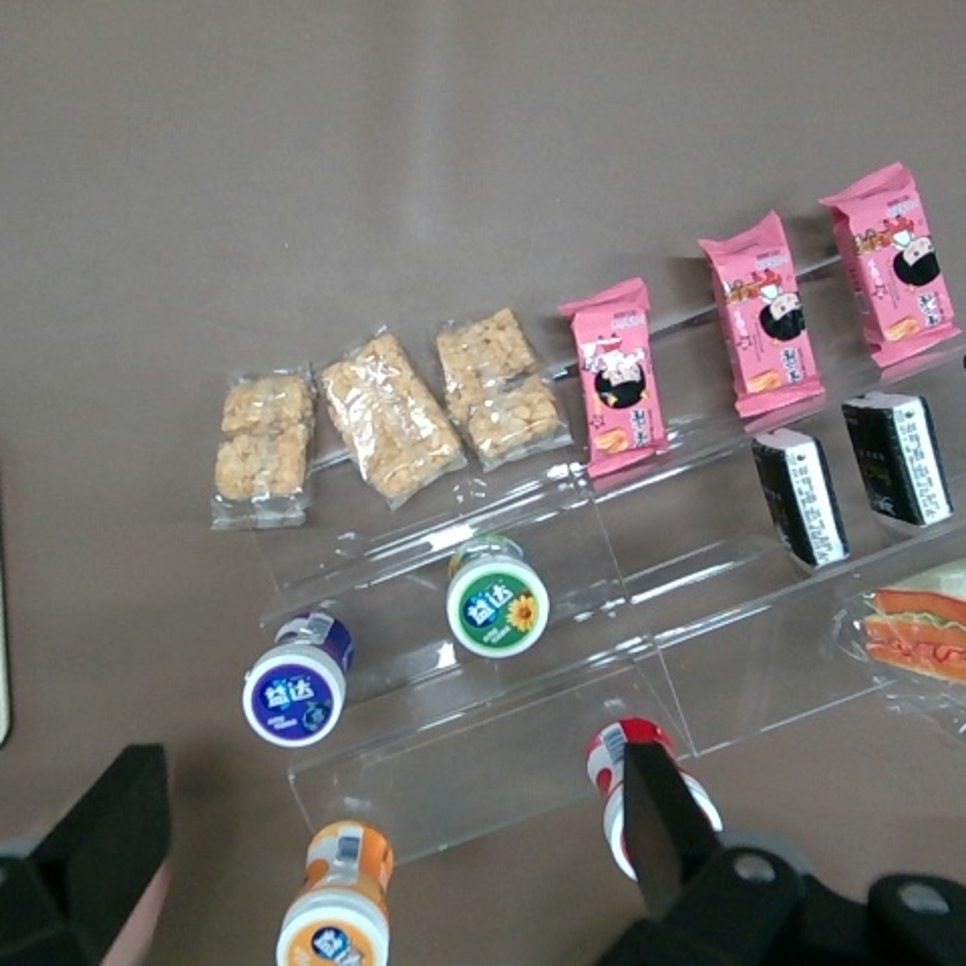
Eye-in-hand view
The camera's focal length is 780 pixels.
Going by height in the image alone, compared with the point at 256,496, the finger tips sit lower.
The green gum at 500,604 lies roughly 27.1 cm from the fingertips.
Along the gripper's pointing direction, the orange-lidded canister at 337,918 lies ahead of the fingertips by 20.0 cm.
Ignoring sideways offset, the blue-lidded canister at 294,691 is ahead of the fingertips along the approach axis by 26.2 cm.
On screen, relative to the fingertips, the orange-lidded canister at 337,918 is lower.
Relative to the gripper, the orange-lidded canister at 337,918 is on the left.
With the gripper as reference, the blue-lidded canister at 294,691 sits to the left.
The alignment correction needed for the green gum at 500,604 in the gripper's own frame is 3.5 cm right and 4.7 cm down.
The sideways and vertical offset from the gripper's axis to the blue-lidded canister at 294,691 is 7.8 cm left and 9.5 cm down.
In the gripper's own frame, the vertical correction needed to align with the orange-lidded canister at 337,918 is 18.7 cm down.
